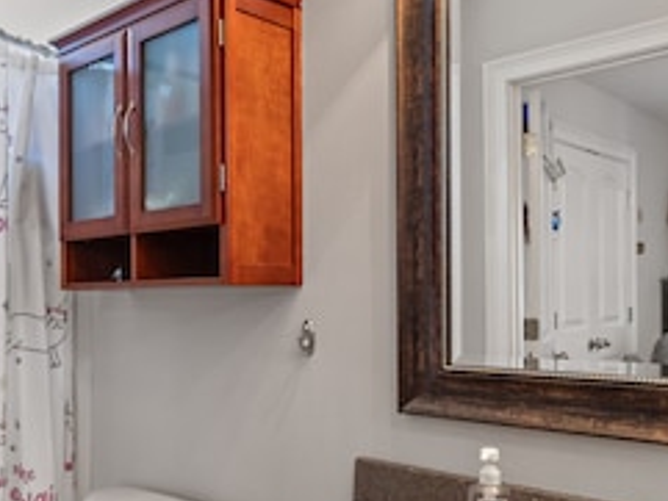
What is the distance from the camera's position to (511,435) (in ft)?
4.44

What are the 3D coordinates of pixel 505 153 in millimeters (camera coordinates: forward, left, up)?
(1417, -275, 161)

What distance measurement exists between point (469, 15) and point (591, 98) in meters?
0.26

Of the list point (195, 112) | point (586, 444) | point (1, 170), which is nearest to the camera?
point (586, 444)

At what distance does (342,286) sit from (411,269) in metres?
0.17

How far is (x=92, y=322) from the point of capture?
6.67 ft

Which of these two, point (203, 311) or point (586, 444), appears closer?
point (586, 444)

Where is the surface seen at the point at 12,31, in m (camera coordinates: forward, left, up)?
(2.31, 1.07, 0.73)

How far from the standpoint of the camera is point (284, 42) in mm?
1595

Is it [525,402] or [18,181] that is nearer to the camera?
[525,402]

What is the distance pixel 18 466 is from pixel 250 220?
1007 millimetres

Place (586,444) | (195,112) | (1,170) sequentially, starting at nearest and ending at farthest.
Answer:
(586,444)
(195,112)
(1,170)

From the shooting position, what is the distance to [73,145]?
1802 mm

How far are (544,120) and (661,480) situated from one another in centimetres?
61

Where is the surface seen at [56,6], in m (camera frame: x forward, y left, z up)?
(2.18, 0.86, 0.75)

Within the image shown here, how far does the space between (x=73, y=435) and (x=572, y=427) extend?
1354 millimetres

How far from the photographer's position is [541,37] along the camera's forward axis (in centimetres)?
140

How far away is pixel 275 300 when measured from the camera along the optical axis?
1637 mm

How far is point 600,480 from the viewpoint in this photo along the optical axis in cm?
127

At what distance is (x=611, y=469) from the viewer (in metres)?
1.27

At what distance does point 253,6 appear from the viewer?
60.4 inches

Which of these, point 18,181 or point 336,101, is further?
point 18,181

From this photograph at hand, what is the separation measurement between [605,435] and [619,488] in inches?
3.4
